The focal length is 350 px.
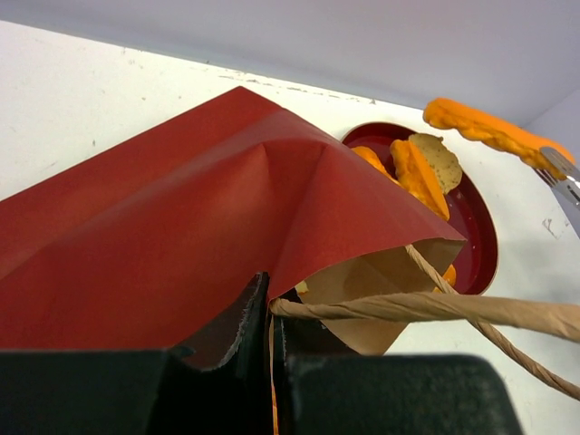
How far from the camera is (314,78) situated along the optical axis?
612 millimetres

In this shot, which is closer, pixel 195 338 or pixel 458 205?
pixel 195 338

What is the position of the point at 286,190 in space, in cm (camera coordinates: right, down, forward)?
(-0.5, -1.7, 20.9)

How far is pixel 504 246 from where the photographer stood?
0.601 m

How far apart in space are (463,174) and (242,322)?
1.971ft

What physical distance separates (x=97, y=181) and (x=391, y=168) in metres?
0.418

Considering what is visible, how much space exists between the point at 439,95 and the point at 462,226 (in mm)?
304

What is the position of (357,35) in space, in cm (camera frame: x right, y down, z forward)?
(9.7, -29.2, 55.4)

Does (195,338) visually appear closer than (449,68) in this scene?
Yes

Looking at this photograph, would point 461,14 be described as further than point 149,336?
Yes

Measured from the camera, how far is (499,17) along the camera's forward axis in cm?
56.8

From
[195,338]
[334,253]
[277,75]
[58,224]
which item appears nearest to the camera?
[195,338]

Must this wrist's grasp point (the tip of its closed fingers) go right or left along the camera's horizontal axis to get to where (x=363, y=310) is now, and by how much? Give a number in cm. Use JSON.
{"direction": "right", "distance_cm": 2.6}

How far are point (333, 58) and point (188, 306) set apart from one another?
20.50 inches

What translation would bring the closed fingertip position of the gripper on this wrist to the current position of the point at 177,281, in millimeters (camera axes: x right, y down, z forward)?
(-61, 11, 59)

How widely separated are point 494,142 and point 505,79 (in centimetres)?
35.5

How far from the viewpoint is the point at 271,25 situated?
513 mm

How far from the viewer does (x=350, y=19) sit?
526 mm

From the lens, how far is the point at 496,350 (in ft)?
1.582

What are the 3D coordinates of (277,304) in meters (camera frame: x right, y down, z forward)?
(-0.005, 0.025, 0.104)

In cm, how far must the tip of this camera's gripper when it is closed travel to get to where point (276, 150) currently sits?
10.4

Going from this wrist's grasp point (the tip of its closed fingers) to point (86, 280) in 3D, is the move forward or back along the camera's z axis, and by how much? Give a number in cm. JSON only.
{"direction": "forward", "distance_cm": 8.1}

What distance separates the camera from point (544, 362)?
509 mm

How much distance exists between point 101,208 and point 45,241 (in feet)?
0.150

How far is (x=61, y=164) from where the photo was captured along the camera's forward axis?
35.1 cm

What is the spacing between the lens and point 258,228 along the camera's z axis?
20.7 centimetres

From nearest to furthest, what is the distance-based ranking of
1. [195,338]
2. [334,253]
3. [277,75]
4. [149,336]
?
[195,338] < [334,253] < [149,336] < [277,75]
